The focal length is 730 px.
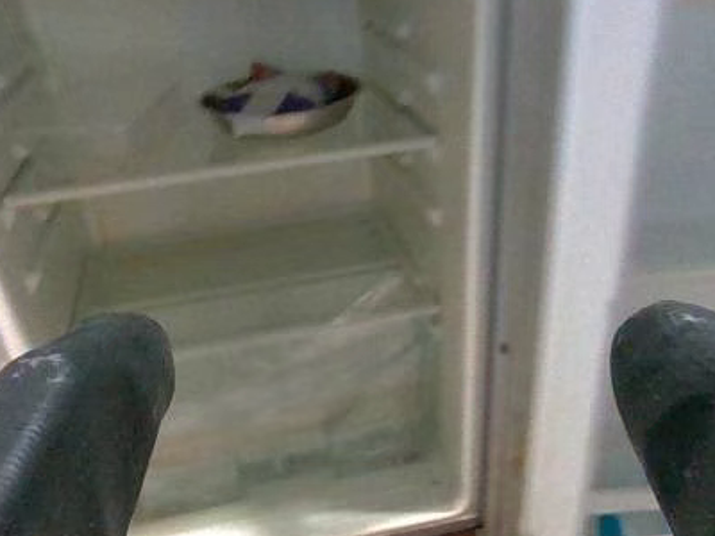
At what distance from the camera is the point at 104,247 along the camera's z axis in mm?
936

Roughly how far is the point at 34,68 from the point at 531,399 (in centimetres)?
62.4

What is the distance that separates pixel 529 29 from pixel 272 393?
46.4cm

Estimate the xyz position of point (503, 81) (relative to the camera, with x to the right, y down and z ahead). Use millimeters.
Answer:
(108, -138, 545)

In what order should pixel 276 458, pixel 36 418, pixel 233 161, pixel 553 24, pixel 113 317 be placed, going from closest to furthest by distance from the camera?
pixel 36 418 → pixel 113 317 → pixel 553 24 → pixel 233 161 → pixel 276 458

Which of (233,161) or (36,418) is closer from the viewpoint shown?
(36,418)

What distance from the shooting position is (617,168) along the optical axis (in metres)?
0.47

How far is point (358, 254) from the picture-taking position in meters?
0.92

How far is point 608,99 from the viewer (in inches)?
18.32

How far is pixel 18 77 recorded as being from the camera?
0.73 m

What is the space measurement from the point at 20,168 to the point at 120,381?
25.61 inches

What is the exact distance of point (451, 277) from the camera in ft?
2.34

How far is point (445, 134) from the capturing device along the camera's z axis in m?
0.66

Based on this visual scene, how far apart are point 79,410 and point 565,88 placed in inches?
19.32

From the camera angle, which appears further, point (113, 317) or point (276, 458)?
point (276, 458)

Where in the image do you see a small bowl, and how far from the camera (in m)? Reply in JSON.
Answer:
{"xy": [281, 97], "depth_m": 0.718}

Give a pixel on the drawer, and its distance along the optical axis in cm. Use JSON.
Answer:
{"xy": [277, 377], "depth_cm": 77.8}

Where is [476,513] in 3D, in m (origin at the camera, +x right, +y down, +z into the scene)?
(0.134, 0.279, 0.808)

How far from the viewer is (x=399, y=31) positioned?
2.403 ft
